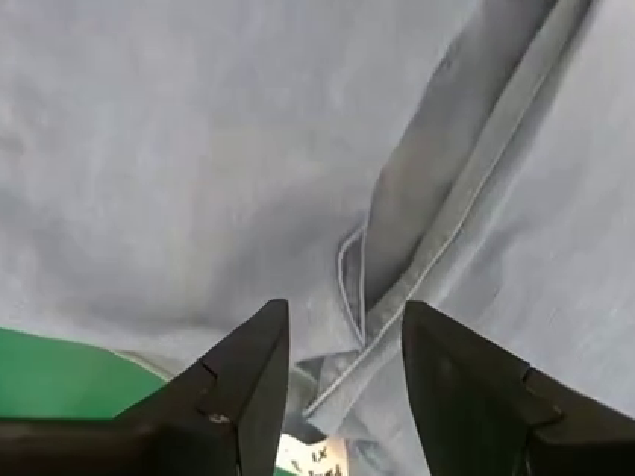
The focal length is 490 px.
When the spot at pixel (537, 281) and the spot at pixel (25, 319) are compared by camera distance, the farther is the spot at pixel (537, 281).
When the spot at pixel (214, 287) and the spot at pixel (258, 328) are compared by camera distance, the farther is the spot at pixel (214, 287).
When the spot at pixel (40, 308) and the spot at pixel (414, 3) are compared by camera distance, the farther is the spot at pixel (414, 3).
